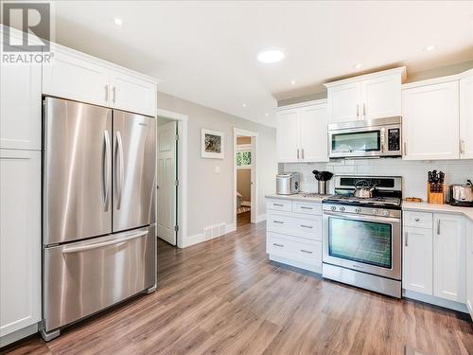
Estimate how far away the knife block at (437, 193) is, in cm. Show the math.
Opposite edges: (438, 183), (438, 204)
Actual size ≈ 23.3 cm
Apparent size = 204 - 183 = 21 px
Focal length ≈ 230 px
Depth = focal length · actual size / apparent size = 230 · 23.3 / 21 = 255.2 cm
